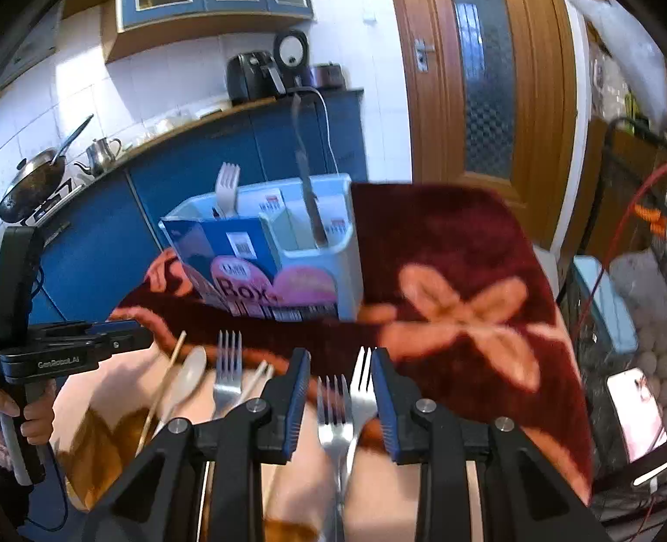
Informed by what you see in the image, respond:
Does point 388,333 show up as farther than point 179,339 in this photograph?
No

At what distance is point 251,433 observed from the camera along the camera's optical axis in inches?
2.48

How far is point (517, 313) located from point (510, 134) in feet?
4.003

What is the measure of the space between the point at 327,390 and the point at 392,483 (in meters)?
0.084

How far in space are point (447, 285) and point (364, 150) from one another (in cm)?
141.7

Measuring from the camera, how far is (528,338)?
0.179 meters

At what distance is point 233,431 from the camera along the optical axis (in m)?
0.062

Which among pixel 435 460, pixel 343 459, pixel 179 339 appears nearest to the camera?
pixel 435 460

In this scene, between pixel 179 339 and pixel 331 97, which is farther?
pixel 331 97

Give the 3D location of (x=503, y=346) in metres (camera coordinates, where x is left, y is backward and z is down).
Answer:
(-0.140, -0.179, 0.060)

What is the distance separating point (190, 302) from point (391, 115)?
1.413 meters

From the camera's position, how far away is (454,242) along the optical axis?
11.76 inches

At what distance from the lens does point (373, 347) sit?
0.674ft

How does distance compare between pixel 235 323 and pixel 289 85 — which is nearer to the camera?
pixel 235 323

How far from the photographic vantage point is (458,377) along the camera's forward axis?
0.557ft

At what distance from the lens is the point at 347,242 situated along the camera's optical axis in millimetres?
202

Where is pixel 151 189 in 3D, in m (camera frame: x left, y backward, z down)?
(0.520, -0.607, -0.243)

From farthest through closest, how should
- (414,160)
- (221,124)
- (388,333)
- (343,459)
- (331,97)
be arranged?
(414,160), (331,97), (221,124), (388,333), (343,459)

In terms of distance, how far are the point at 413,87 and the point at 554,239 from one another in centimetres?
109.1

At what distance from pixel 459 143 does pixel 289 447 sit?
1441 mm

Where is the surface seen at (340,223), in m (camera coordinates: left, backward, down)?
(-0.006, -0.240, -0.044)

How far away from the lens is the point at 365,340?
8.37 inches

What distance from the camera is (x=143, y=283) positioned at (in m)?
0.386
